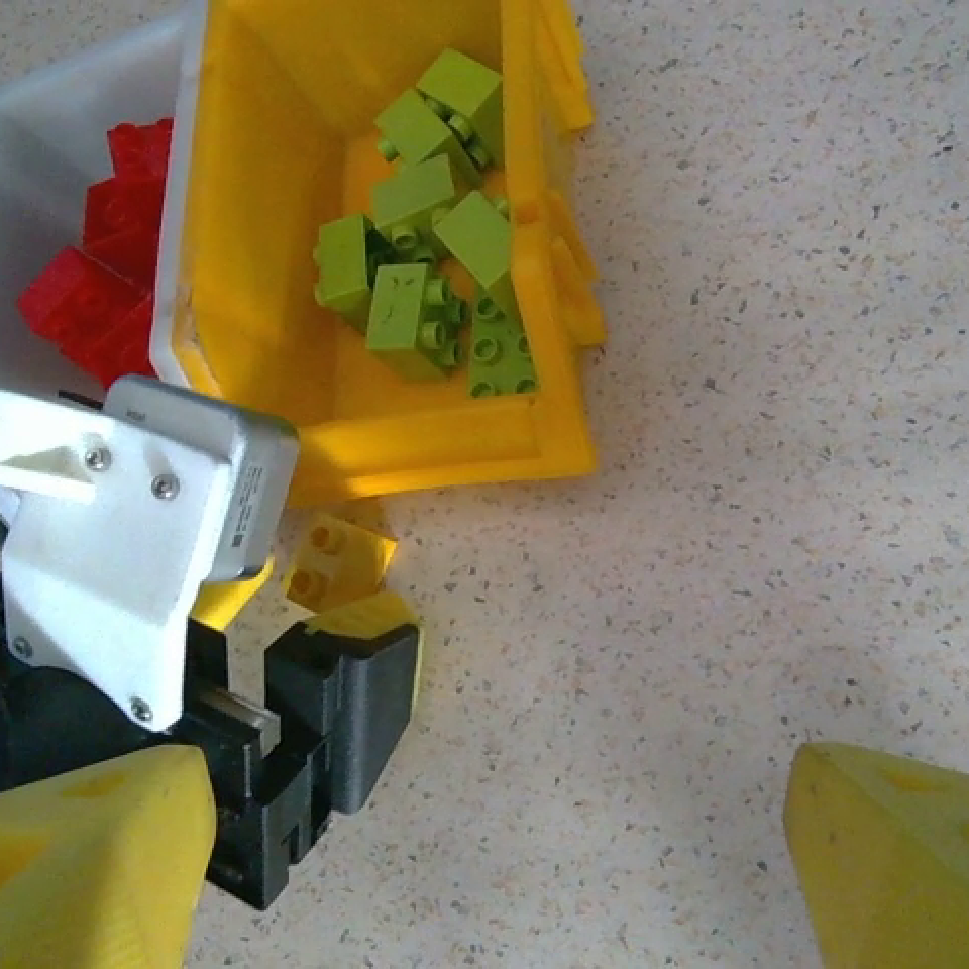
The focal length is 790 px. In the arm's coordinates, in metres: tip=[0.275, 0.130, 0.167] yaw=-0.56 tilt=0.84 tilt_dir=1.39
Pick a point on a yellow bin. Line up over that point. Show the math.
Yellow bin: pixel (301, 75)
Where the gripper would land: (699, 755)
Offset right in the picture ≈ -0.120 m
Offset up in the picture ≈ 0.248 m
Picture right, in the arm's axes = (cos(yaw), sin(yaw)) = (cos(-0.56), sin(-0.56)) = (0.847, -0.531)
Picture up, in the arm's axes = (-sin(yaw), cos(yaw)) = (0.531, 0.847)
Move = offset right × picture right + offset up × picture up = -0.120 × (0.847, -0.531) + 0.248 × (0.531, 0.847) = (0.030, 0.274) m
Goal = tip + move = (0.275, 0.130) + (0.030, 0.274) = (0.305, 0.404) m
Length of the move = √(0.030² + 0.274²) = 0.276 m
Lined up to begin with (within 0.02 m)? 0.276 ≥ 0.02, so no
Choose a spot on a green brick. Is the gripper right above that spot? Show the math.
Green brick: pixel (416, 136)
Where the gripper would land: (699, 755)
Offset right in the picture ≈ -0.075 m
Offset up in the picture ≈ 0.214 m
Picture right, in the arm's axes = (cos(yaw), sin(yaw)) = (cos(-0.56), sin(-0.56)) = (0.847, -0.531)
Picture up, in the arm's axes = (-sin(yaw), cos(yaw)) = (0.531, 0.847)
Move = offset right × picture right + offset up × picture up = -0.075 × (0.847, -0.531) + 0.214 × (0.531, 0.847) = (0.050, 0.221) m
Goal = tip + move = (0.275, 0.130) + (0.050, 0.221) = (0.325, 0.351) m
Length of the move = √(0.050² + 0.221²) = 0.227 m
Lined up (within 0.02 m)? 0.227 ≥ 0.02, so no
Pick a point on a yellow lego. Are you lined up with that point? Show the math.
Yellow lego: pixel (342, 564)
Where the gripper would land: (699, 755)
Offset right in the picture ≈ -0.107 m
Offset up in the picture ≈ 0.061 m
Picture right, in the arm's axes = (cos(yaw), sin(yaw)) = (cos(-0.56), sin(-0.56)) = (0.847, -0.531)
Picture up, in the arm's axes = (-sin(yaw), cos(yaw)) = (0.531, 0.847)
Move = offset right × picture right + offset up × picture up = -0.107 × (0.847, -0.531) + 0.061 × (0.531, 0.847) = (-0.058, 0.108) m
Goal = tip + move = (0.275, 0.130) + (-0.058, 0.108) = (0.217, 0.238) m
Length of the move = √((-0.058)² + 0.108²) = 0.123 m
Lined up (within 0.02 m)? 0.123 ≥ 0.02, so no
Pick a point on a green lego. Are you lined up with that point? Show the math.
Green lego: pixel (416, 313)
Where the gripper would land: (699, 755)
Offset right in the picture ≈ -0.075 m
Offset up in the picture ≈ 0.142 m
Picture right, in the arm's axes = (cos(yaw), sin(yaw)) = (cos(-0.56), sin(-0.56)) = (0.847, -0.531)
Picture up, in the arm's axes = (-sin(yaw), cos(yaw)) = (0.531, 0.847)
Move = offset right × picture right + offset up × picture up = -0.075 × (0.847, -0.531) + 0.142 × (0.531, 0.847) = (0.012, 0.160) m
Goal = tip + move = (0.275, 0.130) + (0.012, 0.160) = (0.287, 0.290) m
Length of the move = √(0.012² + 0.160²) = 0.160 m
Lined up (within 0.02 m)? 0.160 ≥ 0.02, so no
